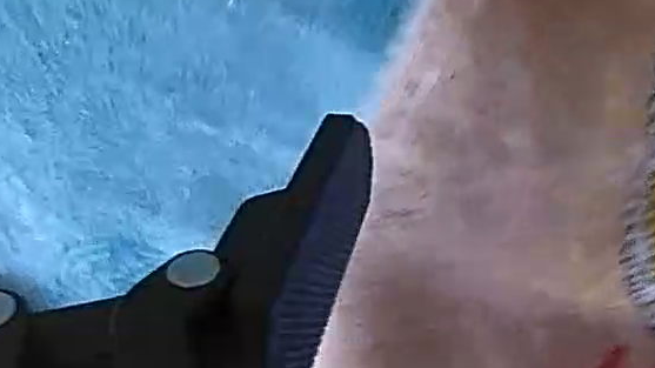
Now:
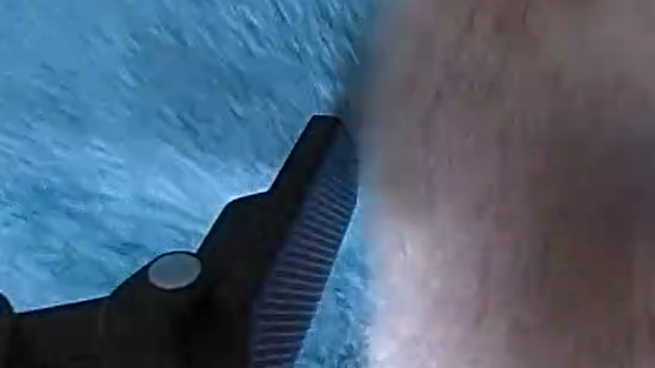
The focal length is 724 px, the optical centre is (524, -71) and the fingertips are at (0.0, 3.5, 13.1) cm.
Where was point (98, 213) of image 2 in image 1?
[155, 259]
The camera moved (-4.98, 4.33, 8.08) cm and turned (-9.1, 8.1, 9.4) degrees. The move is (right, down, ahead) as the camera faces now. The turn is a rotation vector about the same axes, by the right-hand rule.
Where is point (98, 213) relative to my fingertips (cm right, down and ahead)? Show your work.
In image 1: (155, 259)
Lens distortion: too large to triangulate
Depth by eye ≈ 11.9 cm
Right of the camera ≈ -8.6 cm
Down from the camera ≈ 5.7 cm
Offset = (right, down, depth) - fingertips = (-8.6, 5.7, 11.9) - (0.0, 3.5, 13.1) = (-8.6, 2.2, -1.2) cm
Between the fingers? no
